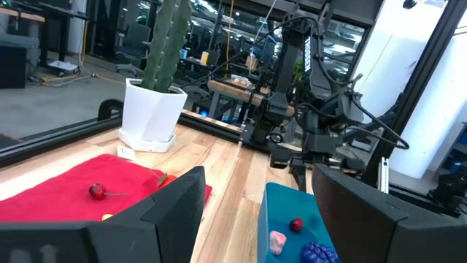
TCP lateral offset to the cherry located at 295,226	0.10 m right
the red cloth located at 59,201 L/R of the fingertips	Left
TCP approach distance the cherry located at 295,226	0.24 m
required lateral move for the white pot located at 153,108	Left
